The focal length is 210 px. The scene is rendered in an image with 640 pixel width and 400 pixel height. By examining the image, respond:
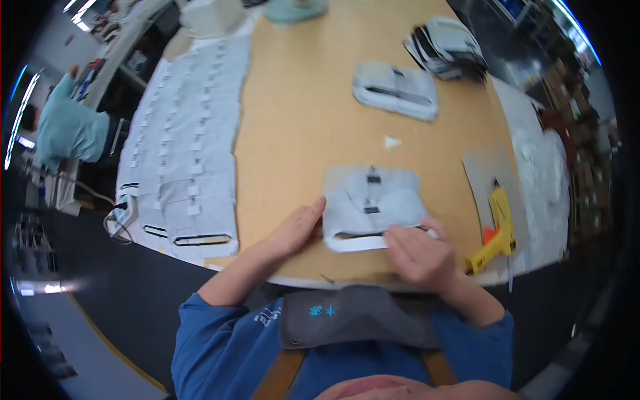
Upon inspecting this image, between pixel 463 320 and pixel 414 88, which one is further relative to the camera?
pixel 414 88

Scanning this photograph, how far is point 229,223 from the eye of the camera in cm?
38.4

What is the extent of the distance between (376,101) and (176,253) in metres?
0.58

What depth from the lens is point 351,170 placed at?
15.38 inches

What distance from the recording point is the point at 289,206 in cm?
38.3

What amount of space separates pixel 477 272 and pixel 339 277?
315mm

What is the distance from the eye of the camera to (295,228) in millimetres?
296

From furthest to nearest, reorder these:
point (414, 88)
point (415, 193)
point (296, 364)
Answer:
point (414, 88), point (415, 193), point (296, 364)

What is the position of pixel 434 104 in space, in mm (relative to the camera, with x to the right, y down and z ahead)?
(287, -214, 389)

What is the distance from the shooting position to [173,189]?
15.72 inches

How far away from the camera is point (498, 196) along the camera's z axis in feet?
1.05

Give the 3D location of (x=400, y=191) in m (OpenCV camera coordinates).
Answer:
(0.168, -0.008, 0.367)

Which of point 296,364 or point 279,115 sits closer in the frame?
point 296,364

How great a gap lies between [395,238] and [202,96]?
54.4cm

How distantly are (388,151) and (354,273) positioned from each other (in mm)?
249

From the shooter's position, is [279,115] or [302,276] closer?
[302,276]

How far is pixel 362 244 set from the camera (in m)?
0.28

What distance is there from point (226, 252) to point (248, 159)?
197 millimetres

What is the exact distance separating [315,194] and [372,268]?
0.17 m

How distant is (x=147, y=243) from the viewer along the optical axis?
0.41m

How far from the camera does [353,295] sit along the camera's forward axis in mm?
273

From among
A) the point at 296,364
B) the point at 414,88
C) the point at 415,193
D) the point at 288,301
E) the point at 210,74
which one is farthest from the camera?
the point at 210,74

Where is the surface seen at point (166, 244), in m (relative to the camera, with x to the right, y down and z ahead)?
(-0.360, 0.120, 0.401)
